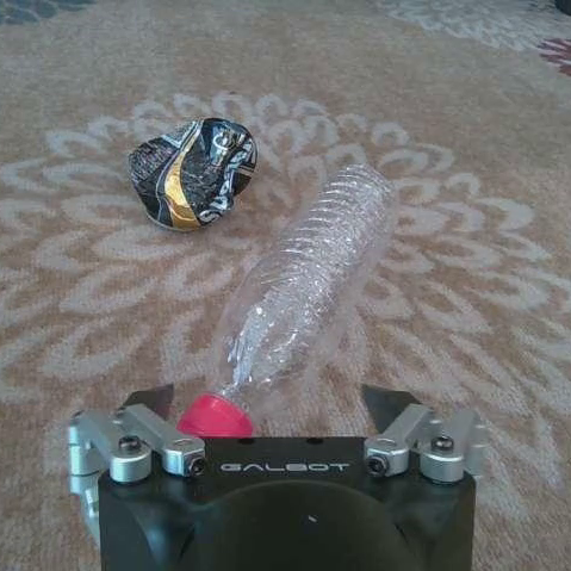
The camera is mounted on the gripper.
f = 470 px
With the gripper opened to 6 inches, will the small dark wrapper @ 188,173 fit between the fingers? Reply YES or NO. YES
